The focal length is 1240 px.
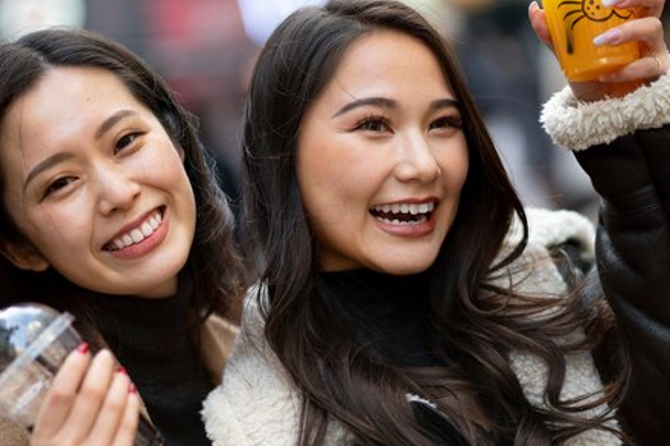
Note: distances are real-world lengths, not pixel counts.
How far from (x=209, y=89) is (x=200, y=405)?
13966 mm

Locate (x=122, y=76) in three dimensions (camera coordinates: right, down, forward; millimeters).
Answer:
(-457, -315, 2670)

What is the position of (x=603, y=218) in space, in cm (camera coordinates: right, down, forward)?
(52, -1, 241)

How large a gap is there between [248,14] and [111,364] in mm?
15090

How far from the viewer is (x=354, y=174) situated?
2481mm

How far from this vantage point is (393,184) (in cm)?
248

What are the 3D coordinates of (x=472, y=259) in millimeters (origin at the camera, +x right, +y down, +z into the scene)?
(296, 79, 2661)

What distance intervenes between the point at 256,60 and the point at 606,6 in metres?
0.89

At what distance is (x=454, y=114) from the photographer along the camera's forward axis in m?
2.58

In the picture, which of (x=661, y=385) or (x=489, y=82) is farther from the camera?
(x=489, y=82)

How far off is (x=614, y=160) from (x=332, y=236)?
60cm

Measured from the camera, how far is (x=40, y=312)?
201 cm

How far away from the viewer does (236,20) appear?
1738cm

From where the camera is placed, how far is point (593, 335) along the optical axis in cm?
255

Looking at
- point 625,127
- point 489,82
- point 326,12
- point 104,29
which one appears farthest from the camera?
point 104,29

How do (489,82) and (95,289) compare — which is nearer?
(95,289)

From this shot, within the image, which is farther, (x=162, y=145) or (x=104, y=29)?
(x=104, y=29)

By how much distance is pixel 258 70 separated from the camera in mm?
2721

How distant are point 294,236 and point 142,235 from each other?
317 millimetres

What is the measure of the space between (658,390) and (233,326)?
1.06 m

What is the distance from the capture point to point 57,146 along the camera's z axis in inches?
96.0

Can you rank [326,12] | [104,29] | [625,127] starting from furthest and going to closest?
[104,29] > [326,12] > [625,127]

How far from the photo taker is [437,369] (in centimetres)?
253
